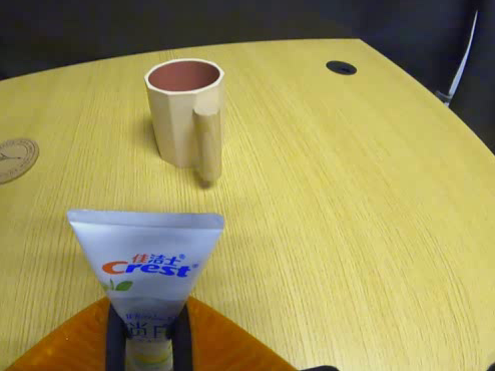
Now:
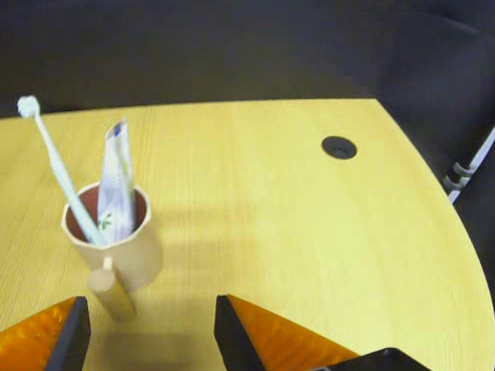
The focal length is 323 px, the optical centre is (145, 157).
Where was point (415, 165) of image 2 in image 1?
[407, 81]
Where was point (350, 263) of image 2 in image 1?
[382, 140]
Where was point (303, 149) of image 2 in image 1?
[313, 70]
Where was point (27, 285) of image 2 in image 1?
[101, 192]
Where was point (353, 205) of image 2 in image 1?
[366, 105]
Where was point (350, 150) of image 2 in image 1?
[350, 69]
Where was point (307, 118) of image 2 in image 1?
[309, 51]
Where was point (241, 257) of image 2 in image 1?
[294, 139]
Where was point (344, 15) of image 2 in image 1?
out of view
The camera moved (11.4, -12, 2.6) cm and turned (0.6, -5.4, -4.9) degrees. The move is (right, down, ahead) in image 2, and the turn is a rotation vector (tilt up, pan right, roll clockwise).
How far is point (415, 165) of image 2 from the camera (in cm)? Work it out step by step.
Match in image 1: (407, 81)
Lens distortion: too large to triangulate
Depth ~ 35.4 cm
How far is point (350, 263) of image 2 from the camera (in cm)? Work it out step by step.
Match in image 1: (382, 140)
Lens distortion: too large to triangulate
Depth ~ 27.5 cm
